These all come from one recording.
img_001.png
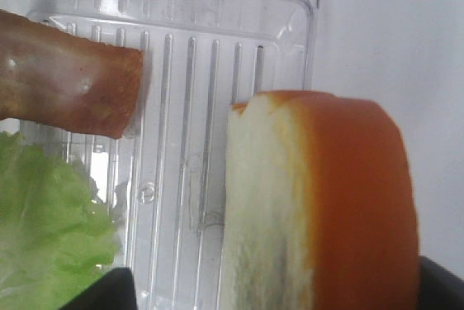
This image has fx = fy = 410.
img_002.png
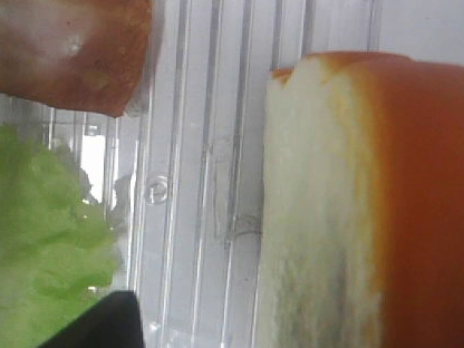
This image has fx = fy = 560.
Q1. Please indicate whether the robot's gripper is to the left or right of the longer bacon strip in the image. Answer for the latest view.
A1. right

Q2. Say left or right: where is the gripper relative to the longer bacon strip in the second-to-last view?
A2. right

